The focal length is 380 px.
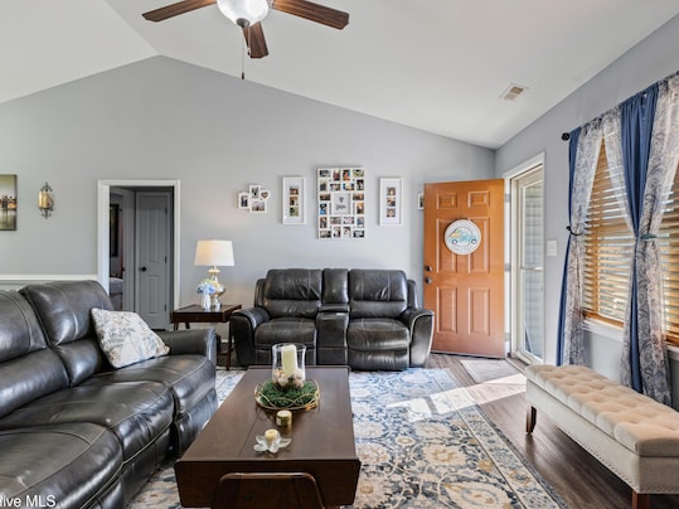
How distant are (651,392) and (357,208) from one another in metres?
3.36

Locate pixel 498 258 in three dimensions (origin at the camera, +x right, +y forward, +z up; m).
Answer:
(1.80, 4.27, -0.05)

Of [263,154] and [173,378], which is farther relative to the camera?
[263,154]

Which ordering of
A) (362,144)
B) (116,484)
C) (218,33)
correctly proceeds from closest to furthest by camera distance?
(116,484)
(218,33)
(362,144)

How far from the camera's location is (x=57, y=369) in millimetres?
2056

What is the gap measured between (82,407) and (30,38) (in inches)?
157

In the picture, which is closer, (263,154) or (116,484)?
(116,484)

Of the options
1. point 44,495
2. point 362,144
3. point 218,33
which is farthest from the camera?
point 362,144

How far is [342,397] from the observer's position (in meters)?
2.00

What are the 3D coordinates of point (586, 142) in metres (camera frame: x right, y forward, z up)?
(1.78, 2.71, 0.80)

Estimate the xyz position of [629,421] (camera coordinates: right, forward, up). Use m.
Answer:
(1.29, 1.66, -0.74)

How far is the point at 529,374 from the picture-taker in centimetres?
244

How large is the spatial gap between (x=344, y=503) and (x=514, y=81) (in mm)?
3205

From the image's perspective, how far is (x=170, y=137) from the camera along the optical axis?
4.79 m

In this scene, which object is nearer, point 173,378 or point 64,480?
point 64,480

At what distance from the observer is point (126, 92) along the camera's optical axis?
4763 millimetres

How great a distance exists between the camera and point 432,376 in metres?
3.62

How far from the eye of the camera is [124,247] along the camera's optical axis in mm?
6015

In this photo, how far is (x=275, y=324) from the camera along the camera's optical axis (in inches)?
152

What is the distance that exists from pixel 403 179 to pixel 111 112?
3735 mm

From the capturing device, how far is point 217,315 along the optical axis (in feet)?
13.0

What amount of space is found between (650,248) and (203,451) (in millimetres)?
2447

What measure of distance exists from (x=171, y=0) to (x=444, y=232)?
11.5 ft
